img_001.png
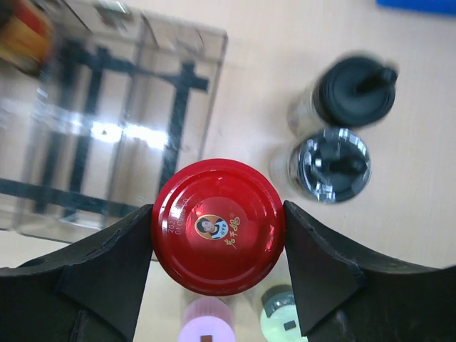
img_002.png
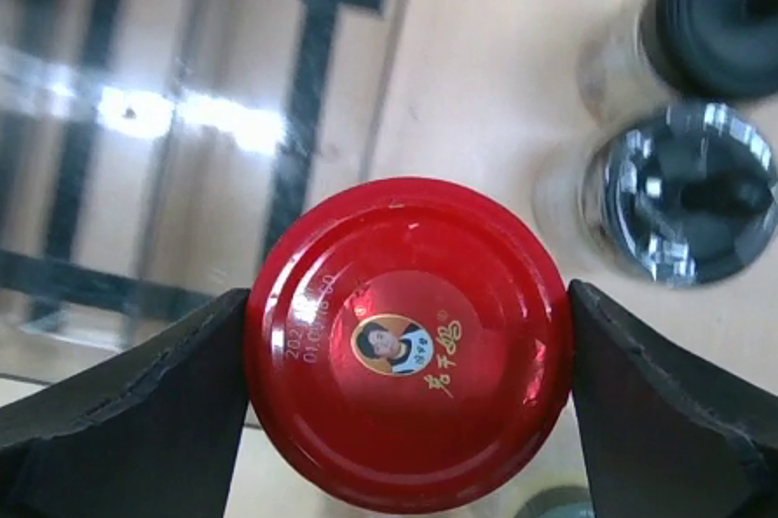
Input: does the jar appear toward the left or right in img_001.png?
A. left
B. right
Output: B. right
